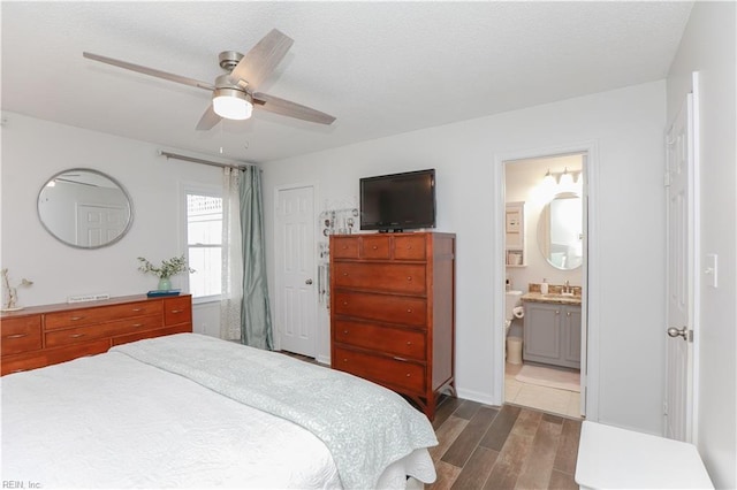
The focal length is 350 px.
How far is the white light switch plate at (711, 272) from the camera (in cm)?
136.2
